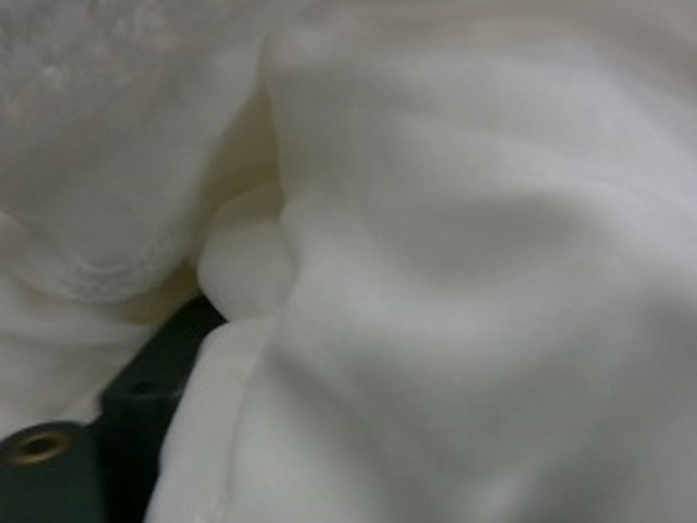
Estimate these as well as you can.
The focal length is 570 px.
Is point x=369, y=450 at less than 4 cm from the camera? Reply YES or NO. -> NO.
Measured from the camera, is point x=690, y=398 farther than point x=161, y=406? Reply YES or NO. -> NO.
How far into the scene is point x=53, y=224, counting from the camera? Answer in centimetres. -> Approximately 11.5 cm.
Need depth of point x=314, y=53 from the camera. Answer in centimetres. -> Approximately 8.4 cm.
